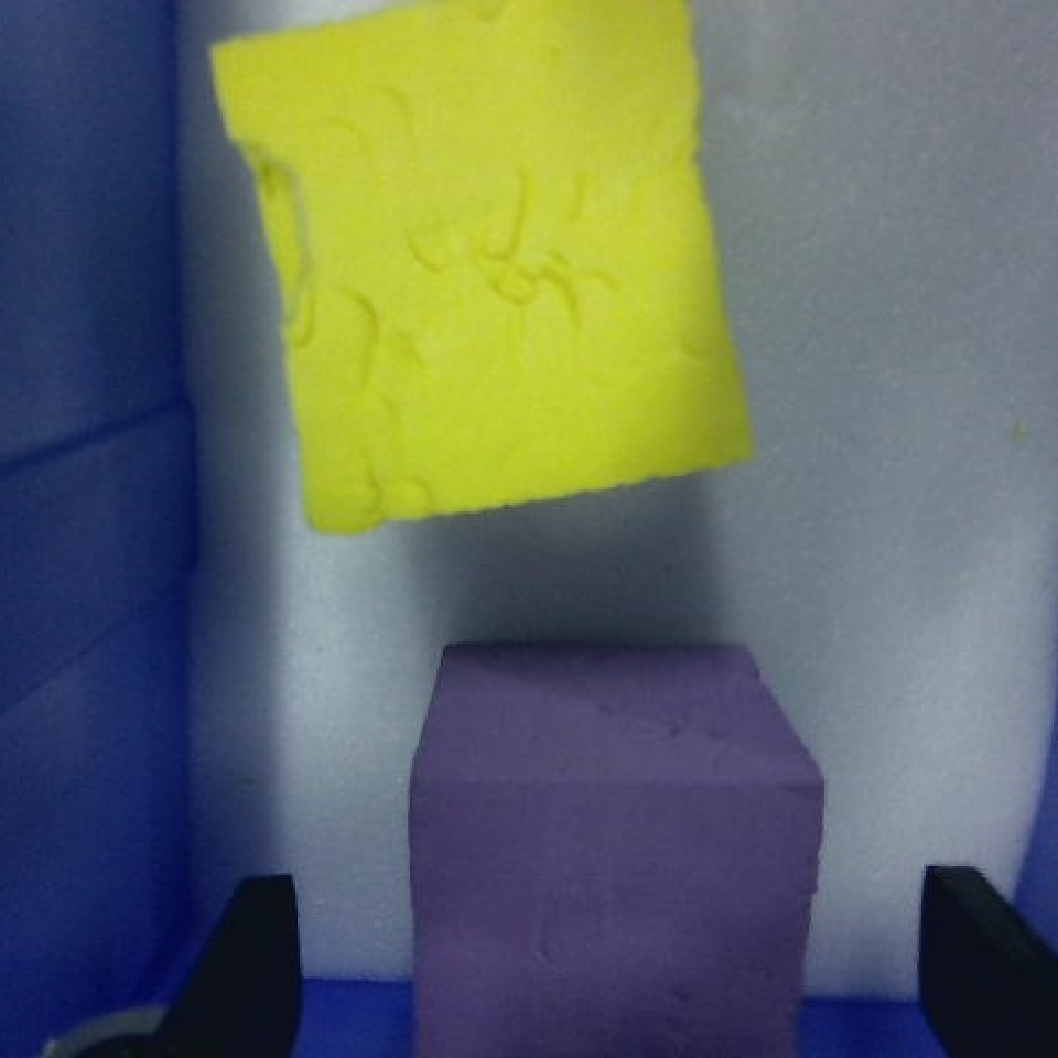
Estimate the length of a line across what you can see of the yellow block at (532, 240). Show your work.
True span ≈ 5.3 cm
Edge pixels: (280, 285), (705, 211)
Span in the image = √((705 - 280)² + (285 - 211)²) = 431 px
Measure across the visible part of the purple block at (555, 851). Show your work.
True span ≈ 5.8 cm
Edge pixels: (413, 851), (816, 851)
Span in the image = 816 - 413 = 403 px
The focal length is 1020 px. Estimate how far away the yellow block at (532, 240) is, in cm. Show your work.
Depth = focal length × true span / span in the image = 1020 × 5.3 / 431 = 12.5 cm
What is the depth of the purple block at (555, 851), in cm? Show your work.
Depth = focal length × true span / span in the image = 1020 × 5.8 / 403 = 14.7 cm
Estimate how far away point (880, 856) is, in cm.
20.6
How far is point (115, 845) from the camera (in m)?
0.18
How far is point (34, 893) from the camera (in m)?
0.15
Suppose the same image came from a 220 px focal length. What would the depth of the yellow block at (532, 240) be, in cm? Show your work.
Depth = focal length × true span / span in the image = 220 × 5.3 / 431 = 2.7 cm
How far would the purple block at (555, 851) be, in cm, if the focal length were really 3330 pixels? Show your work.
Depth = focal length × true span / span in the image = 3330 × 5.8 / 403 = 47.9 cm
